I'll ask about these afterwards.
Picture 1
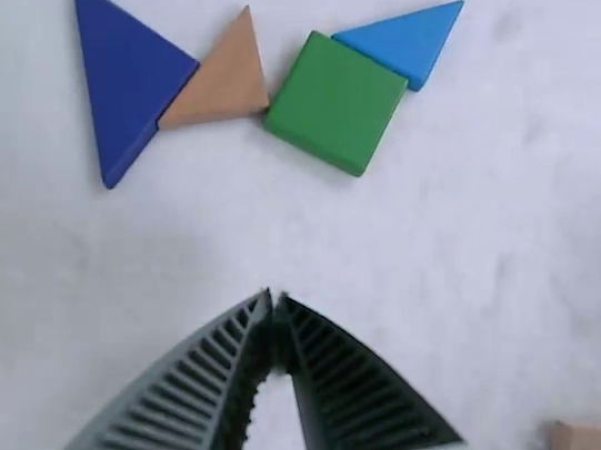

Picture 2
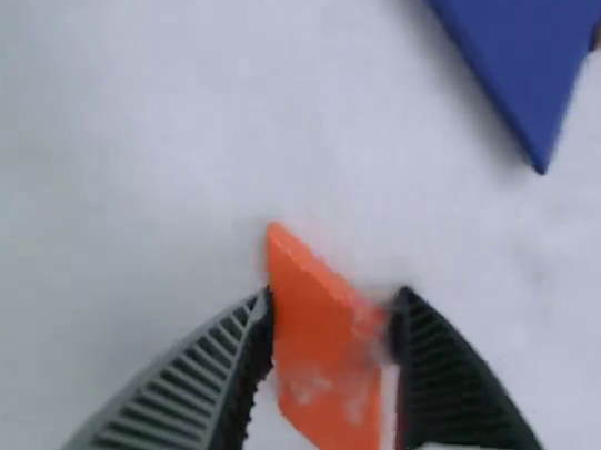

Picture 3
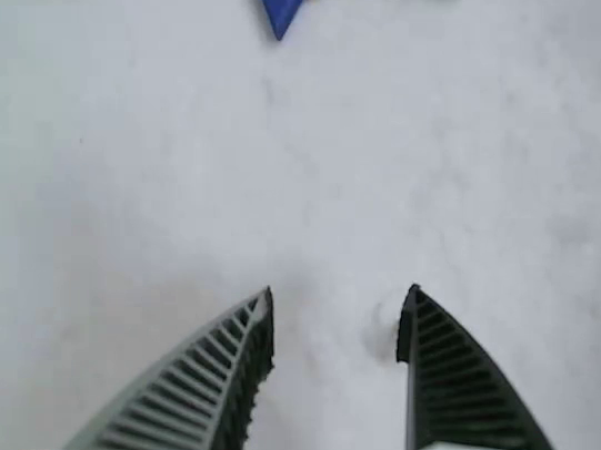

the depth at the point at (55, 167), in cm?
21.1 centimeters.

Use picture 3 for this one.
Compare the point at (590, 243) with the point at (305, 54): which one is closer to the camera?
The point at (590, 243).

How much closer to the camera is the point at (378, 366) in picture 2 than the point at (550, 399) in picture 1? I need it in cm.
4.7 centimeters.

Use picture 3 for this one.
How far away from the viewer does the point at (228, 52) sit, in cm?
20.7 centimeters.

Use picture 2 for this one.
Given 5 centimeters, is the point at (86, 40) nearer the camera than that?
No.

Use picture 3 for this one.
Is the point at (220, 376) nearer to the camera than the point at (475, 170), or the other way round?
The point at (220, 376).

